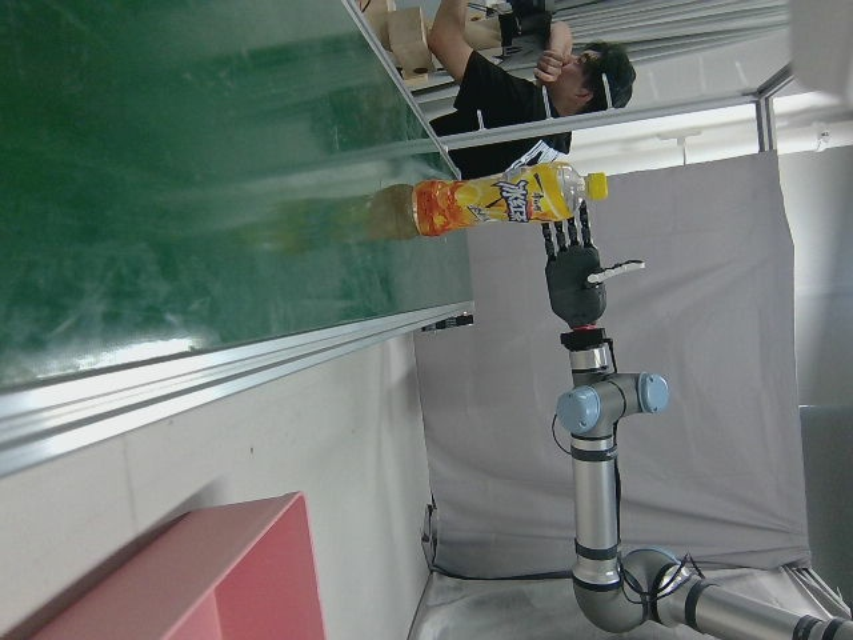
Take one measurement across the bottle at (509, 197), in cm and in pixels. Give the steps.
Actual span: about 5.8 cm
Edges: (506, 173), (513, 220)
Span in pixels = sqrt((513 - 506)^2 + (220 - 173)^2) = 48 px
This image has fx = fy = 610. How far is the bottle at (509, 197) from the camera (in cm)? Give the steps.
Depth = focal length * actual span / span in pixels = 610 * 5.8 / 48 = 73.7 cm
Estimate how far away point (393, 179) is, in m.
0.599
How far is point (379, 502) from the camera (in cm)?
114.2
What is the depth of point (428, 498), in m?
1.617
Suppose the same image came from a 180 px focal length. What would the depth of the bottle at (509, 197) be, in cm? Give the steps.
Depth = focal length * actual span / span in pixels = 180 * 5.8 / 48 = 21.8 cm
